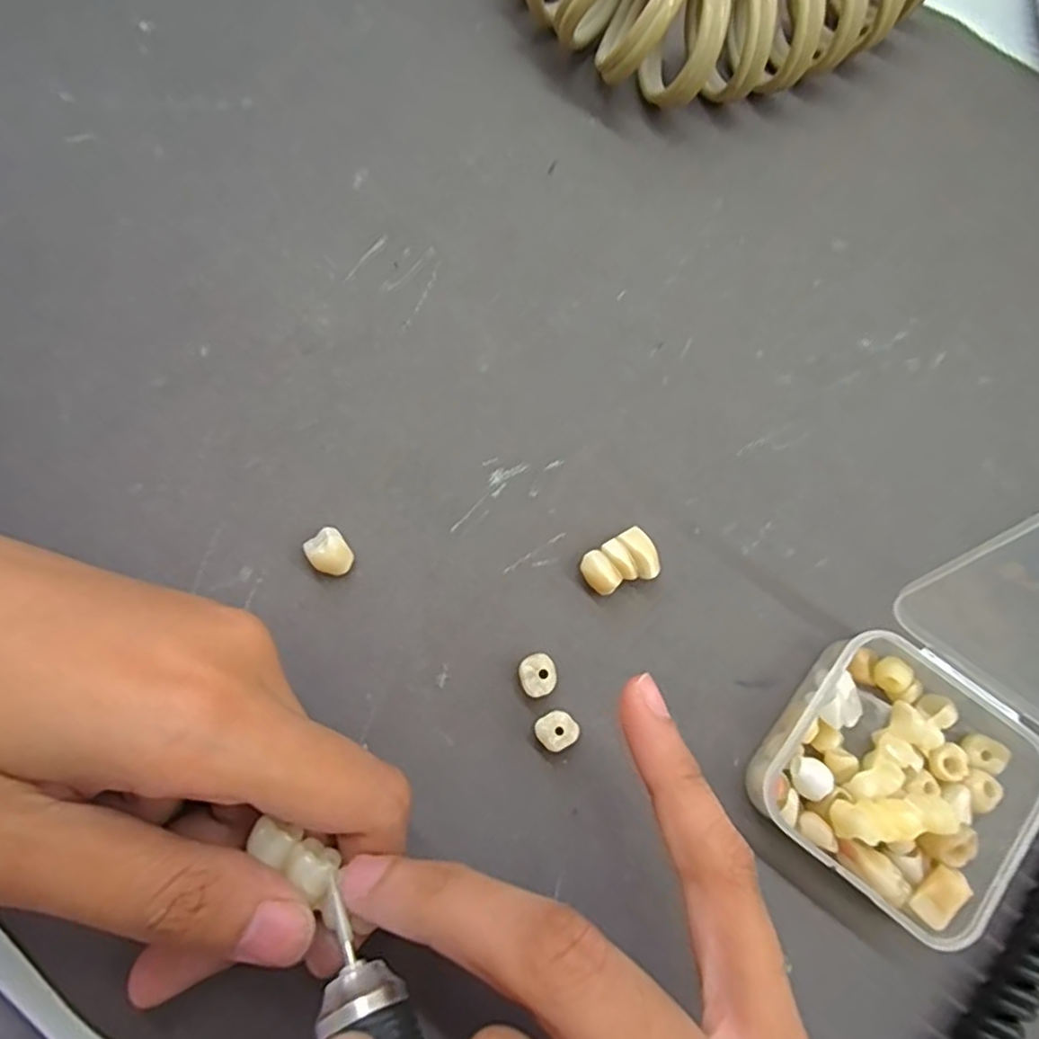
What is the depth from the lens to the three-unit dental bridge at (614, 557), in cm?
17.3
